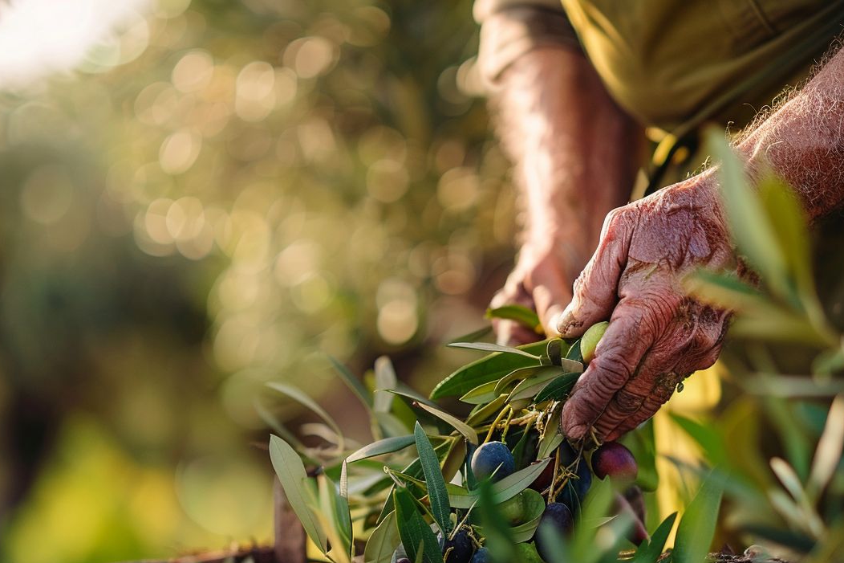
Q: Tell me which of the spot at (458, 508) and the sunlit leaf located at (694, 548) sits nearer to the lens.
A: The sunlit leaf located at (694, 548).
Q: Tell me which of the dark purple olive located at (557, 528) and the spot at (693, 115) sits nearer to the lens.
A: The dark purple olive located at (557, 528).
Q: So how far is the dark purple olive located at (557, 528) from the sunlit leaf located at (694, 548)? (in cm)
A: 7.5 centimetres.
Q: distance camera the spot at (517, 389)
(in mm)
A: 606 millimetres.
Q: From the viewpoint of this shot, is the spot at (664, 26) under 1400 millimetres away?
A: Yes.
